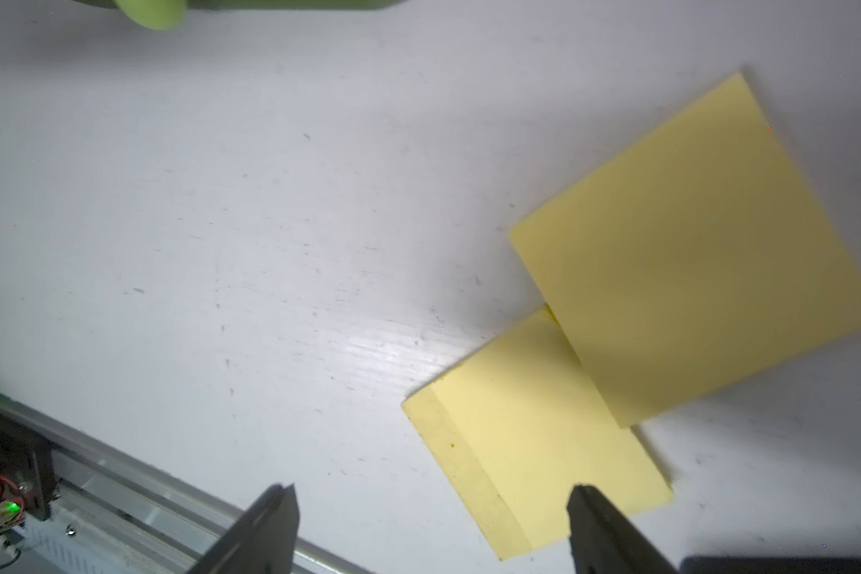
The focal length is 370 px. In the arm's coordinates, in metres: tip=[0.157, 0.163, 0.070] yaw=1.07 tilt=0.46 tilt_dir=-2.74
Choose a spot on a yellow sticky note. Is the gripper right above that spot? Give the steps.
Yellow sticky note: at (691, 263)
Going straight down, the gripper lands at: (481, 398)
Offset right in the image ≈ 0.066 m
Offset up in the image ≈ 0.056 m
Image right, in the arm's axes = (cos(yaw), sin(yaw)) = (cos(1.07), sin(1.07)) = (0.480, 0.877)
Image up, in the arm's axes = (-sin(yaw), cos(yaw)) = (-0.877, 0.480)
Move = offset right × image right + offset up × image up = 0.066 × (0.480, 0.877) + 0.056 × (-0.877, 0.480) = (-0.017, 0.085) m
New position = tip + move = (0.157, 0.163) + (-0.017, 0.085) = (0.140, 0.248) m
Length of the move = √((-0.017)² + 0.085²) = 0.087 m
Lined up (within 0.02 m)? 0.087 ≥ 0.02, so no
